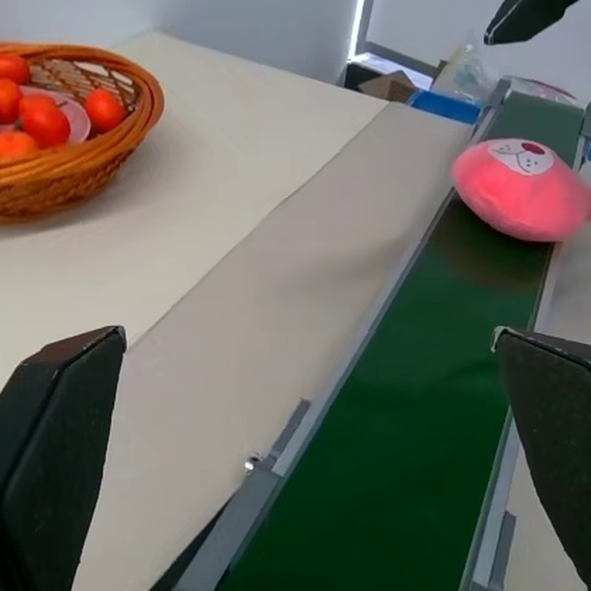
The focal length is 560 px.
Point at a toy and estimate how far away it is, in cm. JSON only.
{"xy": [524, 189], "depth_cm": 35.7}
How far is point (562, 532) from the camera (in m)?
0.08
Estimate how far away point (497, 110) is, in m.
0.56
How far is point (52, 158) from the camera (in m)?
0.38
